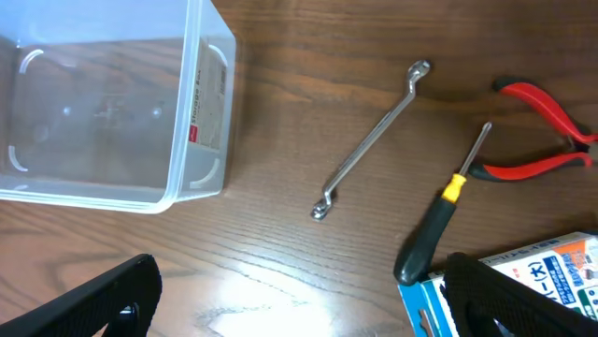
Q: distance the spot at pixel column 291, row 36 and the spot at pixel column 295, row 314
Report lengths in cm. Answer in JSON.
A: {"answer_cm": 25.9}
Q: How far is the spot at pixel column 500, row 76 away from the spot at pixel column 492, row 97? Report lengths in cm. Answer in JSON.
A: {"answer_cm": 1.9}
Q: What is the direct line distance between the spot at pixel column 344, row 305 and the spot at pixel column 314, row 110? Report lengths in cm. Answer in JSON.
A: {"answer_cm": 17.6}
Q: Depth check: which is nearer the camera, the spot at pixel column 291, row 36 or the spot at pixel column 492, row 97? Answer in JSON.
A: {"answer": "spot at pixel column 492, row 97"}
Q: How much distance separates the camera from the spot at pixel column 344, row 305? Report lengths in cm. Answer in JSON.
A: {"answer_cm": 26.4}
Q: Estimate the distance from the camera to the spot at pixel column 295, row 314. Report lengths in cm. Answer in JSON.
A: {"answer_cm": 27.3}
